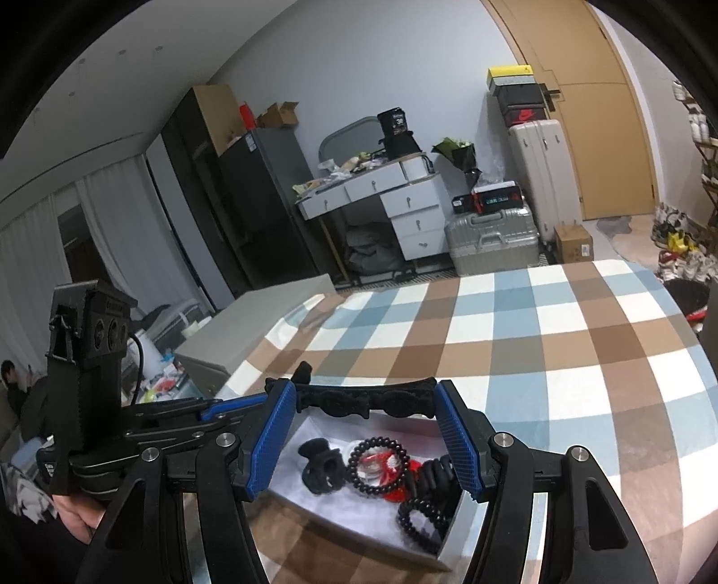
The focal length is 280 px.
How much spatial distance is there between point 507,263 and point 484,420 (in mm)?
1356

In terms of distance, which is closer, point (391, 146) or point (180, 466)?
point (180, 466)

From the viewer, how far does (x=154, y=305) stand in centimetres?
256.8

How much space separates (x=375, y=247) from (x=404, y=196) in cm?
50.1

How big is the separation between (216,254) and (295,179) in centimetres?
126.5

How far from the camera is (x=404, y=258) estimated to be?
1857mm

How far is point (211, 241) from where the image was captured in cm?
249.0

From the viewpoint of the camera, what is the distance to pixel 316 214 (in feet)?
6.052

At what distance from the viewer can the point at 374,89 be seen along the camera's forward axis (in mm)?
1561

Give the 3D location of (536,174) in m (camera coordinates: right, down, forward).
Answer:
(0.885, -0.720, 1.114)

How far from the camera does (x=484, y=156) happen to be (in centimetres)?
158.3

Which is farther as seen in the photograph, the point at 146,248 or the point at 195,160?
the point at 146,248

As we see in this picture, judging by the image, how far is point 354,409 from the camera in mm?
128

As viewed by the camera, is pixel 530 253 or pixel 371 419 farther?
pixel 530 253

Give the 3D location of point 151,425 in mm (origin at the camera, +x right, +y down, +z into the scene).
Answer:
(-145, 76, 133)

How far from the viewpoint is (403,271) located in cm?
188.3

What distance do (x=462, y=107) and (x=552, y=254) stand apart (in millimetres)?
1161

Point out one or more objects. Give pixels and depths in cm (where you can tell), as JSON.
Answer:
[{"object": "open grey box", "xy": [454, 546]}, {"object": "black coiled hair tie", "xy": [425, 510]}, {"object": "longer black hair clip", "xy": [366, 398], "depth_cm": 12.7}]
